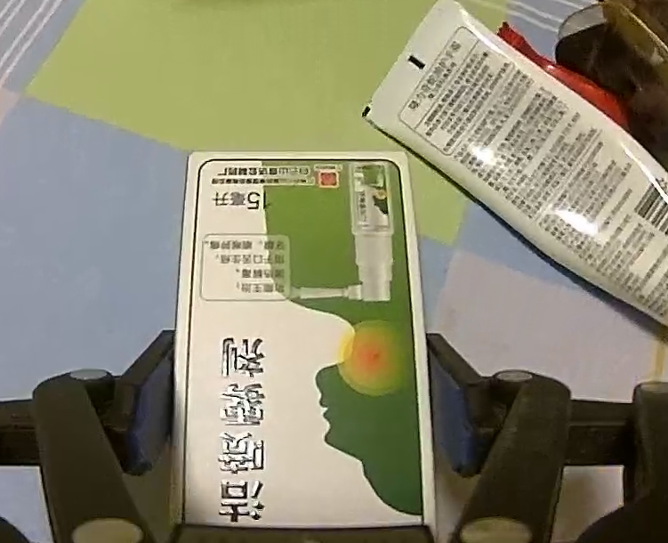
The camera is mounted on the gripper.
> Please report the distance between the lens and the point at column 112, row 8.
21.3 centimeters
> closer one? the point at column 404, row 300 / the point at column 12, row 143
The point at column 404, row 300
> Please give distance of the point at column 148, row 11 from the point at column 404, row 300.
14.5 centimeters
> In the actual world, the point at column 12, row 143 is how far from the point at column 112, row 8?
6.3 centimeters
